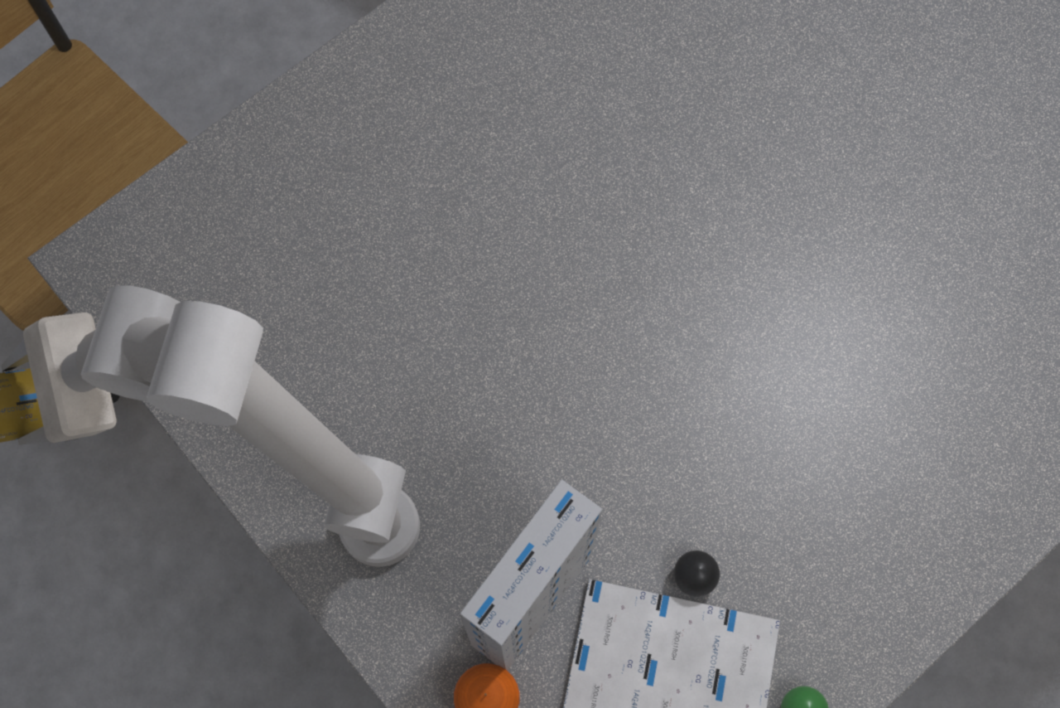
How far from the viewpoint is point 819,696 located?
5.150ft

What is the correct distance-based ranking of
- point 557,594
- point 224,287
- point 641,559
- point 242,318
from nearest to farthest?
point 242,318, point 557,594, point 641,559, point 224,287

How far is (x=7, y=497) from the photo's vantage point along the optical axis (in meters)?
2.654

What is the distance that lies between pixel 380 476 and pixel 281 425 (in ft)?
0.980

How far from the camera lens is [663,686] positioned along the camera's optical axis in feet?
5.272

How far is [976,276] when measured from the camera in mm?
1794

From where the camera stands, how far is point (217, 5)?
9.911 ft

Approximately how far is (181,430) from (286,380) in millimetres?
148

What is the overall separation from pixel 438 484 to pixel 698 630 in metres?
0.374

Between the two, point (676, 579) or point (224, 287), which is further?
point (224, 287)

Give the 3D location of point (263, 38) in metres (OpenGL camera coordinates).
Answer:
(-0.600, 0.710, -2.993)

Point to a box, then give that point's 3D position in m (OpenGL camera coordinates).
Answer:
(532,575), at (0.003, -0.230, -1.378)

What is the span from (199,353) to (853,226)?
1.039 metres

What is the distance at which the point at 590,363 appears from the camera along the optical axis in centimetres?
175.5

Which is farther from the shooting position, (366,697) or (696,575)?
(366,697)

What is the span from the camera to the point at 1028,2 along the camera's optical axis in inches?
76.04

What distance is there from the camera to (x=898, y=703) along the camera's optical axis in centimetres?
252.3

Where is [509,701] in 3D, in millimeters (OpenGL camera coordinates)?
(-24, -407, -1554)
